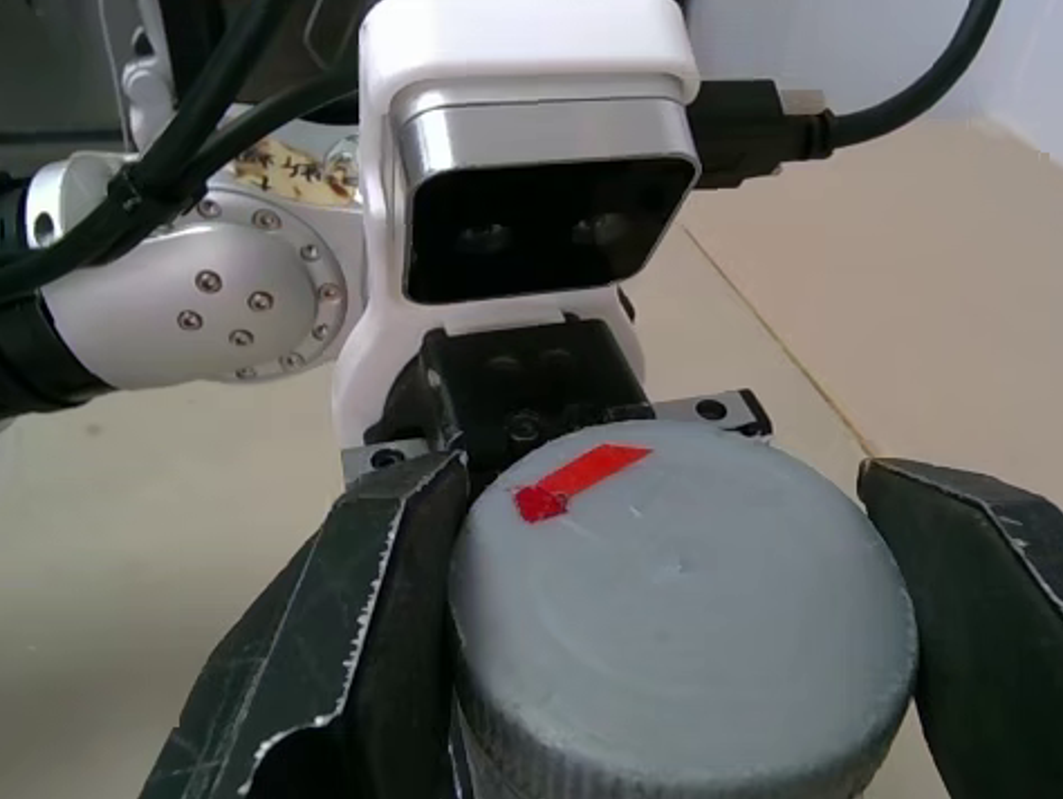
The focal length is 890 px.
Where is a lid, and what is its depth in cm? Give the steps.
Pixel: (678, 618)
Edge pixels: (450, 570), (893, 737)
Span in pixels = √((893 - 450)² + (737 - 570)²) = 473 px
Actual span ≈ 4.3 cm
Depth = focal length · actual span / span in pixels = 890 · 4.3 / 473 = 8.1 cm
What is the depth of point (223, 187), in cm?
20.5
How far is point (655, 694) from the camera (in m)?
0.07
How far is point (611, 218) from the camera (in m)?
0.14
